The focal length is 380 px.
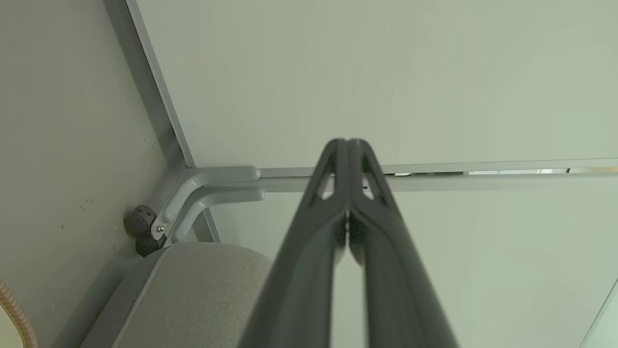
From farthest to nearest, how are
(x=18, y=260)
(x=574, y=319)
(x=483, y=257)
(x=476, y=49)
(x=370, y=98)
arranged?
1. (x=574, y=319)
2. (x=483, y=257)
3. (x=370, y=98)
4. (x=476, y=49)
5. (x=18, y=260)

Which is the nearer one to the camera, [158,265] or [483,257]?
[158,265]

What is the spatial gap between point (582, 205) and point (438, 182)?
0.370 meters

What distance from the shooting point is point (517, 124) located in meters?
0.779

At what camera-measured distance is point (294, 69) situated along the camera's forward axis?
2.488 feet

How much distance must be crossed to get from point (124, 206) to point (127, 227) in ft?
0.145

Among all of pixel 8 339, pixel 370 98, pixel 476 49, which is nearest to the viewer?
pixel 8 339

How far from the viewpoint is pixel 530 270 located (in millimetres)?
1071

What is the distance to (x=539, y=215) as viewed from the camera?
935mm

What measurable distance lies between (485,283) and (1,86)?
121.0 cm

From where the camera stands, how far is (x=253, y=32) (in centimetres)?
71.7

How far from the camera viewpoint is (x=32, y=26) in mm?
585

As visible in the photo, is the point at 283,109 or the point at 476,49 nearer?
the point at 476,49

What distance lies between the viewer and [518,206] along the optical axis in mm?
924

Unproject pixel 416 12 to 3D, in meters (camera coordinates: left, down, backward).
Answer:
(-0.197, -0.295, -0.654)

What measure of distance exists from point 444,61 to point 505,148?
0.267 m

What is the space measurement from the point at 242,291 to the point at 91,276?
28.6 centimetres

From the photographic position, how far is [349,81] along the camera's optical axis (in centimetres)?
76.2

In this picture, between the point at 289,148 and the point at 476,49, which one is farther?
the point at 289,148

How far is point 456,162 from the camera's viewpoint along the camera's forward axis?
863 millimetres

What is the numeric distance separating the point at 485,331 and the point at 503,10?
1.077m

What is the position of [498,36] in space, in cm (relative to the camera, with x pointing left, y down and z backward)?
(-35.6, -25.7, -66.3)

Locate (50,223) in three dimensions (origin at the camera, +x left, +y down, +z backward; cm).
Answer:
(41.5, 7.9, -64.2)
